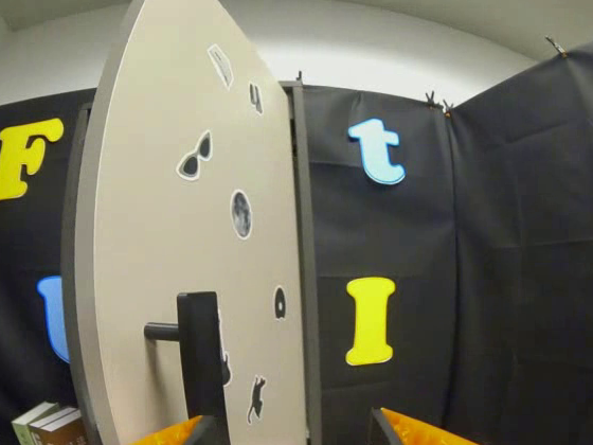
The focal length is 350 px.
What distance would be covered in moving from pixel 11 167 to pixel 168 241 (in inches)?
35.69

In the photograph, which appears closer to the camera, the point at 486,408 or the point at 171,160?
the point at 171,160

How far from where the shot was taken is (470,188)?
113.5 centimetres

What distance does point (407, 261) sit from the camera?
111.2 centimetres

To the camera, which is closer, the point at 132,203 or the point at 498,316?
the point at 132,203

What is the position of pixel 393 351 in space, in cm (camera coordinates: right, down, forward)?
(33.6, 48.6, 103.9)

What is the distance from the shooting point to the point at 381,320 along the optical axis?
3.444 ft

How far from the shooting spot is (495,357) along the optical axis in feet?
2.937

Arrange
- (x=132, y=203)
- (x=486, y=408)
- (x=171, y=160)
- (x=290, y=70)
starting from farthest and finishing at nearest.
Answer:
(x=290, y=70) > (x=486, y=408) > (x=171, y=160) > (x=132, y=203)

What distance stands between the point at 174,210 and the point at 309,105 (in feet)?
3.460

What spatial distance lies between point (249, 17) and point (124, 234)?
1.539 metres

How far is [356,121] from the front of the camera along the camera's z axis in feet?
3.869

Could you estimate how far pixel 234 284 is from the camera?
0.912 feet

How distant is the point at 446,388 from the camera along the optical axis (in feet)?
3.471

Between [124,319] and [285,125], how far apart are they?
1.383ft

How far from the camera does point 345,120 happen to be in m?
1.168

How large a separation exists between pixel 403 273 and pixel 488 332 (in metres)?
0.381

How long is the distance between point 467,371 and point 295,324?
37.14 inches

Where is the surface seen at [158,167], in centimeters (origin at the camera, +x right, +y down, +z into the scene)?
(-8.4, -4.0, 19.4)

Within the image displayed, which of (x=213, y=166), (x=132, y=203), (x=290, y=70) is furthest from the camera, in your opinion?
(x=290, y=70)

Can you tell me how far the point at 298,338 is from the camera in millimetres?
437

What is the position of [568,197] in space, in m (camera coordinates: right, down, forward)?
(0.745, -0.107, 0.713)
